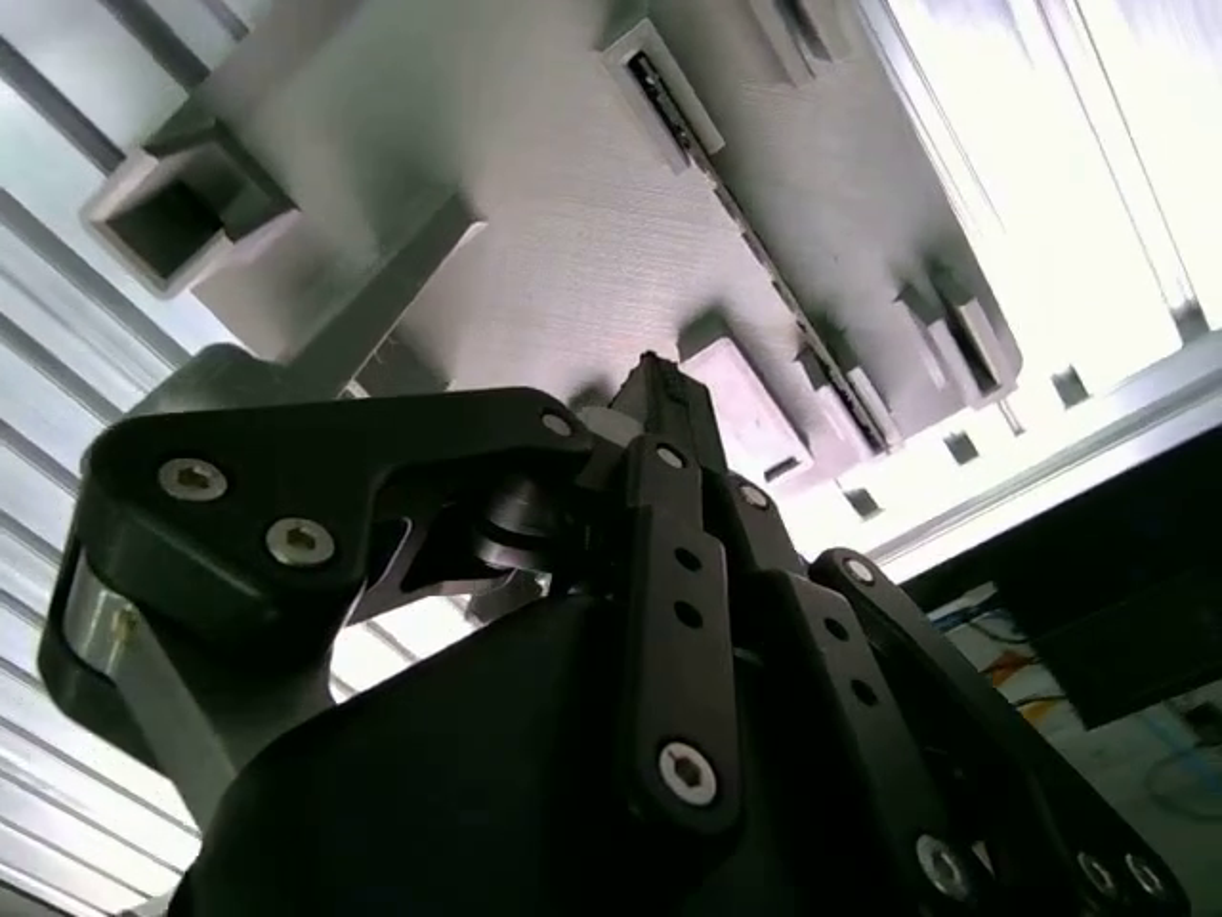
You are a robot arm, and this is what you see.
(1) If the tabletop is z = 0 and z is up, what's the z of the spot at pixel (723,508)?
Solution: 12.6 centimeters
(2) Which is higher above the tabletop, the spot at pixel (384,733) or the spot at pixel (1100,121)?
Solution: The spot at pixel (384,733)
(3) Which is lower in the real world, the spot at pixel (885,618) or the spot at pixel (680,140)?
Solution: The spot at pixel (680,140)
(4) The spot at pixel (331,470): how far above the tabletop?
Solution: 15.6 centimeters
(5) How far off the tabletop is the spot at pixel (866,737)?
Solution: 17.7 centimeters
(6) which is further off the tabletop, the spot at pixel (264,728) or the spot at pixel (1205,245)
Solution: The spot at pixel (264,728)
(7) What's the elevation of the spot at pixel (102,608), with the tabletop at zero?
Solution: 17.3 centimeters
